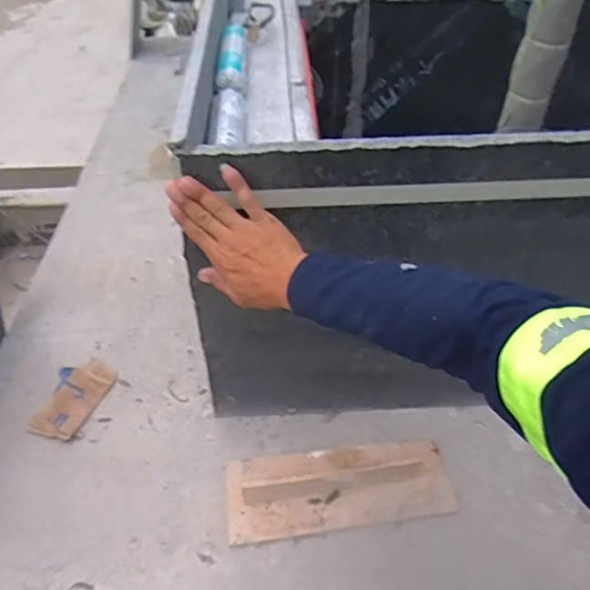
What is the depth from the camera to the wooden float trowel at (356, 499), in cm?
82.5
